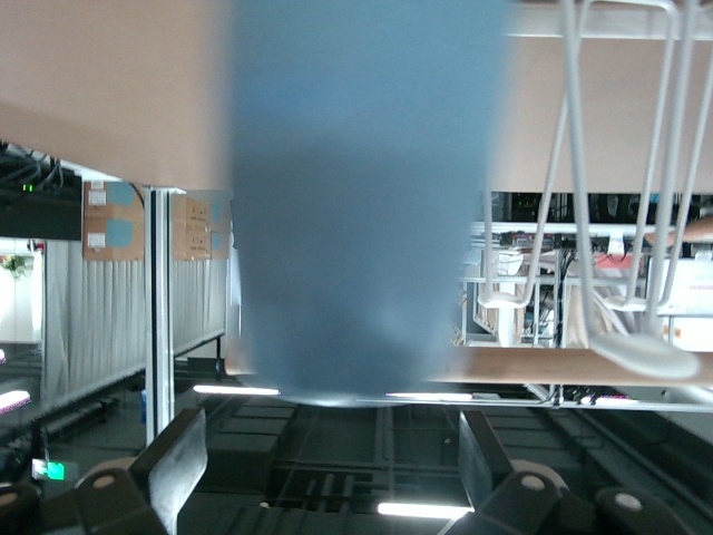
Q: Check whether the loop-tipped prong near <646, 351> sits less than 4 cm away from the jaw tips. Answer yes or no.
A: no
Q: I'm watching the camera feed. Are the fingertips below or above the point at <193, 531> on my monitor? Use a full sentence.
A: In the image, the fingertips are above the point at <193, 531>.
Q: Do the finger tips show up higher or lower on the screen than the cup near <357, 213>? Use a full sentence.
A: The finger tips are lower in the camera image.
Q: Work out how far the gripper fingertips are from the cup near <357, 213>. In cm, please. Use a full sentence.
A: From the end effector fingertips to the cup near <357, 213> it is 8.9 cm.
